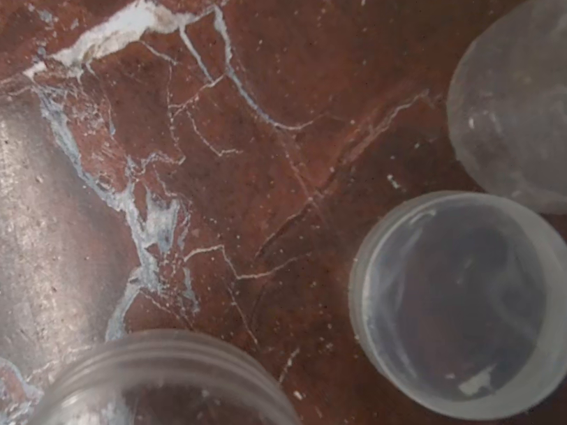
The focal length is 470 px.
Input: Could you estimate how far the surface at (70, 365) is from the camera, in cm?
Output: 13.5 cm
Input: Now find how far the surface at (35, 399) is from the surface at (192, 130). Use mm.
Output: 92 mm
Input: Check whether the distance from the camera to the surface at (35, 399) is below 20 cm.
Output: yep
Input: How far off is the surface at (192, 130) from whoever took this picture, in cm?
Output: 14.1 cm
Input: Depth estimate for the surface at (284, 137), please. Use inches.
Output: 5.7 in
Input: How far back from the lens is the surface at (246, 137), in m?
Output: 0.143 m
